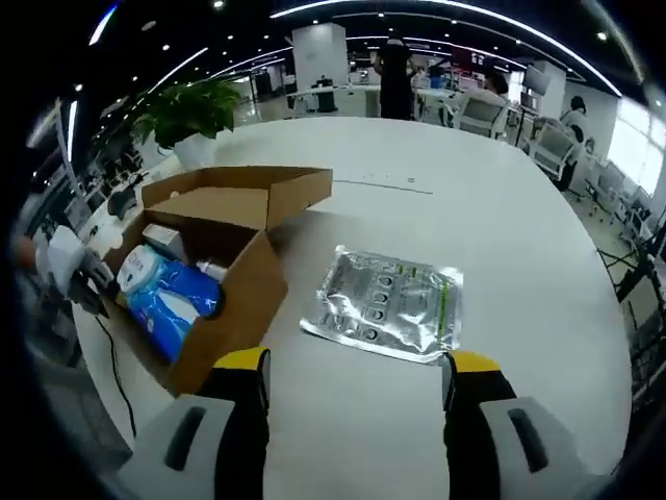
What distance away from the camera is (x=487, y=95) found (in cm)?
130.4

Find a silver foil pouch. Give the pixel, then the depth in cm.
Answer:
(385, 302), 22.6 cm

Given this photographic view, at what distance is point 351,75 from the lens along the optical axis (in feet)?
12.581

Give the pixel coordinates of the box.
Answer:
[234, 255]

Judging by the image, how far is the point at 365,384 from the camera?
0.555 ft

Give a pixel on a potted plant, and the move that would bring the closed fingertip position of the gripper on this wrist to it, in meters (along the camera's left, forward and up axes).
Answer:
[188,109], offset (0.473, 0.263, 0.469)

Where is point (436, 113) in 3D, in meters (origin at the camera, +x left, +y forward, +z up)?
(-1.066, 2.165, 1.765)

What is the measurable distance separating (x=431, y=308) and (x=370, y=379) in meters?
0.097

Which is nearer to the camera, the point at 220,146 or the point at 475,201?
the point at 475,201

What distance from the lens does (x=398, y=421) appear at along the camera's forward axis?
0.471 feet

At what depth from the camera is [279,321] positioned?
213 millimetres

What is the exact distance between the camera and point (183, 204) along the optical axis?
0.817 ft

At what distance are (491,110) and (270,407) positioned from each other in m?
2.400

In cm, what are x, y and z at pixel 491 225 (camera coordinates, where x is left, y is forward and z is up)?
(-23.4, 30.8, 4.9)

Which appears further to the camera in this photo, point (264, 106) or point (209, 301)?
point (264, 106)

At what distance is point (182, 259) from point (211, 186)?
0.624ft

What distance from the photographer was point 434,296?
22.7 cm

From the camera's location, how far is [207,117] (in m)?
0.444

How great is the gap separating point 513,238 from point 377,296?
0.835ft

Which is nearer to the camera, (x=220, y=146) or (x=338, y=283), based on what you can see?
(x=338, y=283)
